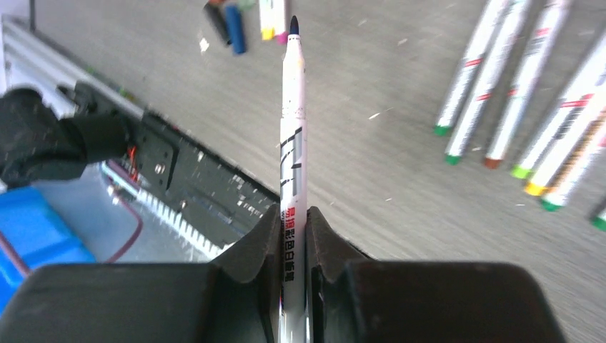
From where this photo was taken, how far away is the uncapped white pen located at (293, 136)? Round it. I'd say 0.12 metres.
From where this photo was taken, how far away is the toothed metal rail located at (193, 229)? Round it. I'd say 0.39 metres.
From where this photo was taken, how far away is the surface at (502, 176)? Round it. I'd say 0.22 metres.
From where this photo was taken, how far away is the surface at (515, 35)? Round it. I'd say 0.19 metres.
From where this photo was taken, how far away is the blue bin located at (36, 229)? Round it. I'd say 0.53 metres.
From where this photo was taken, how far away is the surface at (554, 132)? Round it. I'd say 0.19 metres.
